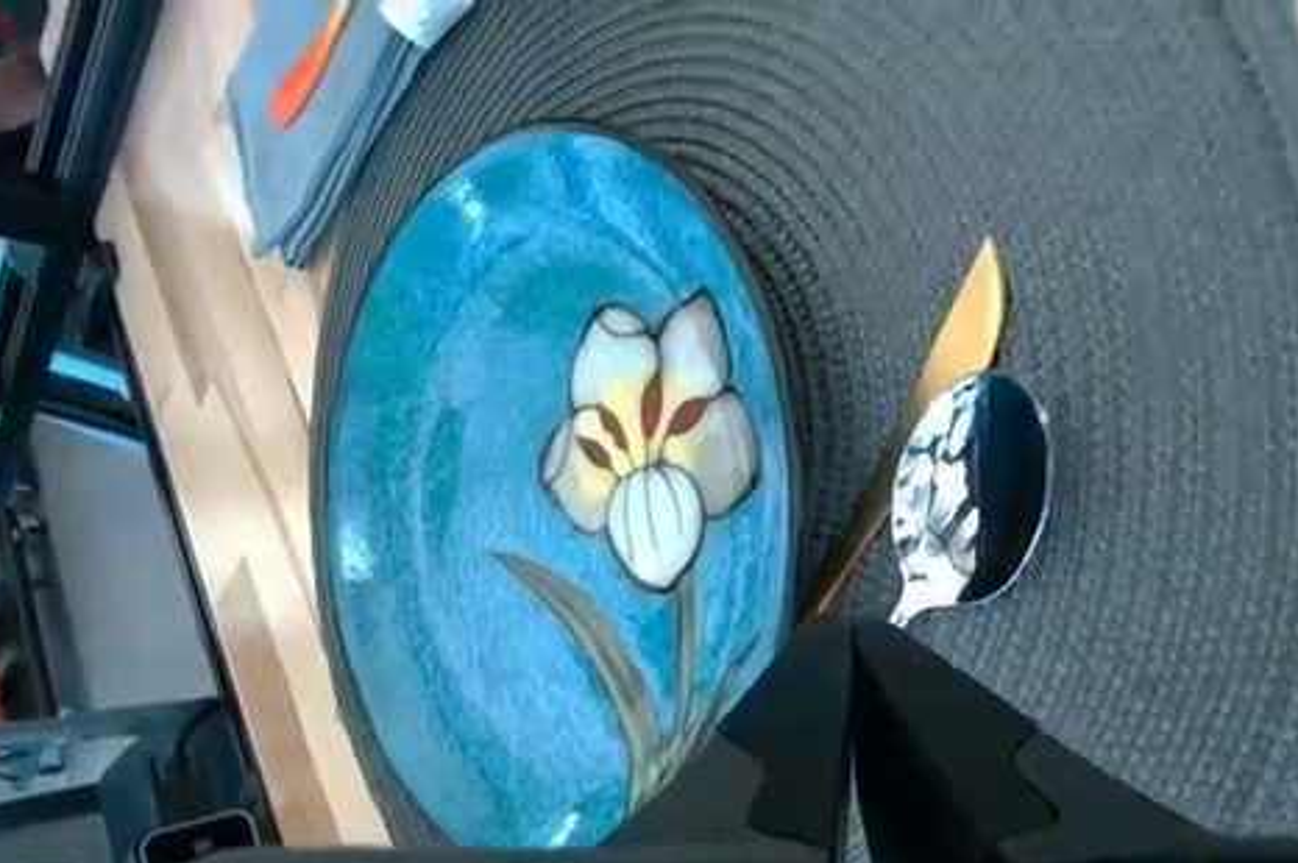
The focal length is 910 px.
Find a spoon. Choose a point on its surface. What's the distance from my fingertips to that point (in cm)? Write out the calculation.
Where the fingertips would meet: at (855, 657), depth ~ 10.9 cm
Spoon: at (965, 508), depth ~ 17.2 cm
Forward = object depth - fingertip depth = 17.2 - 10.9 = 6.3 cm
Right of the fingertips ~ 2.7 cm
Down from the fingertips ~ -1.8 cm
Straight-line distance = sqrt(forward**2 + right**2 + down**2) = sqrt(6.3**2 + 2.7**2 + (-1.8)**2) = 7.1 cm
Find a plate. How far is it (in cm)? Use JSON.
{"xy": [486, 444], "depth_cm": 28.3}
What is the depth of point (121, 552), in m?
2.875
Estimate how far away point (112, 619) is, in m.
2.937
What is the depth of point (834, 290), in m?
0.215
